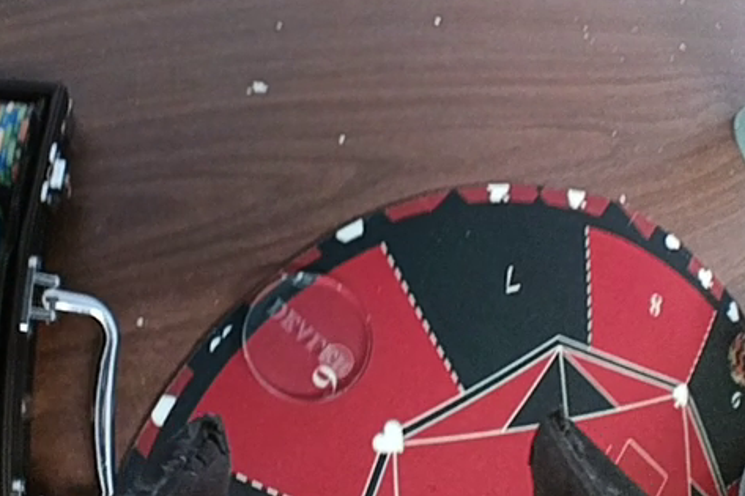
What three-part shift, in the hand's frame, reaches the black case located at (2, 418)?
0.148m to the left / 0.066m down / 0.038m forward.
